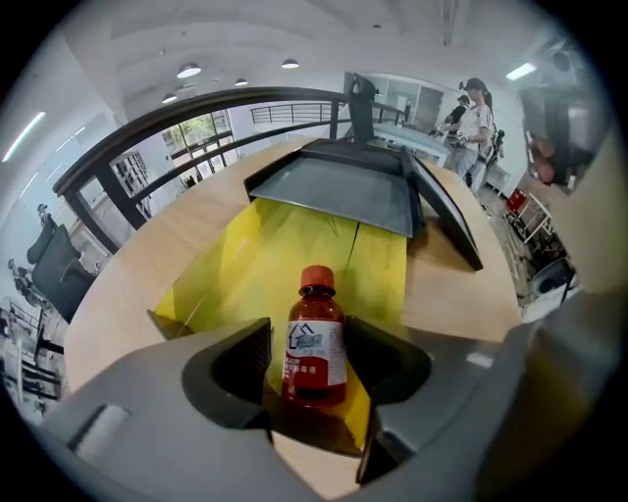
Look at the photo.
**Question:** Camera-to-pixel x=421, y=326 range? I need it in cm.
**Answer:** approx. 13.1 centimeters

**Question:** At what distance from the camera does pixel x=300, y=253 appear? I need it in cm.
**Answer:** approx. 18.8 centimeters

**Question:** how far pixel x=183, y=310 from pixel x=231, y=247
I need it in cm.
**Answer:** approx. 9.5 centimeters

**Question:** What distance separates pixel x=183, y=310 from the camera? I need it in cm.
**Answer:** approx. 13.1 centimeters

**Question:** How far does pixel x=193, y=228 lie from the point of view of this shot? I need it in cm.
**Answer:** approx. 24.1 centimeters

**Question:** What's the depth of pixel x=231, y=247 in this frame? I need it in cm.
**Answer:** approx. 17.6 centimeters

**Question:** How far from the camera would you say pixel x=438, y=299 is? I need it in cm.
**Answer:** approx. 14.7 centimeters

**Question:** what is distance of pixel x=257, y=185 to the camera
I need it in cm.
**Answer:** approx. 19.2 centimeters

